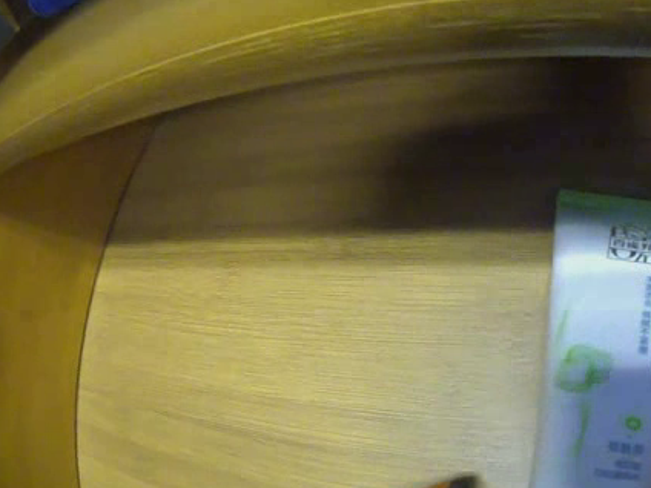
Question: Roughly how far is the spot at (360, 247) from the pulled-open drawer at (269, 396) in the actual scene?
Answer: 7cm

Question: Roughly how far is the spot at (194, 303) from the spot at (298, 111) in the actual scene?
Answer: 10cm

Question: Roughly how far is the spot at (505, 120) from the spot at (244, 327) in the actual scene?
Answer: 12cm

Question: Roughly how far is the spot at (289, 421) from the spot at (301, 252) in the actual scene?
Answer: 7cm

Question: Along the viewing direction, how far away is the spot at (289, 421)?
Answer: 16cm

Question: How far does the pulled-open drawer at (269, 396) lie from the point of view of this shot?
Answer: 17cm

